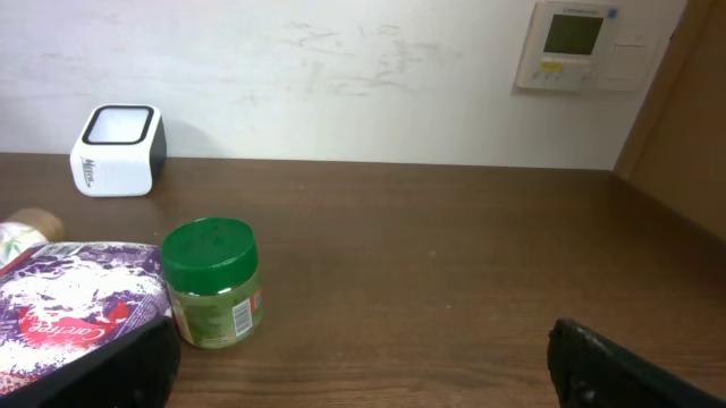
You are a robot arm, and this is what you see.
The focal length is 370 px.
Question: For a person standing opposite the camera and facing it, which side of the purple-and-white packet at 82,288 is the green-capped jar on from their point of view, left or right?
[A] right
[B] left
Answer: B

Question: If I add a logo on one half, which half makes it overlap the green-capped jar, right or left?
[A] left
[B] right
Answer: A

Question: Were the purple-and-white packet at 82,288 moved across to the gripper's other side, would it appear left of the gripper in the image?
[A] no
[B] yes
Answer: A

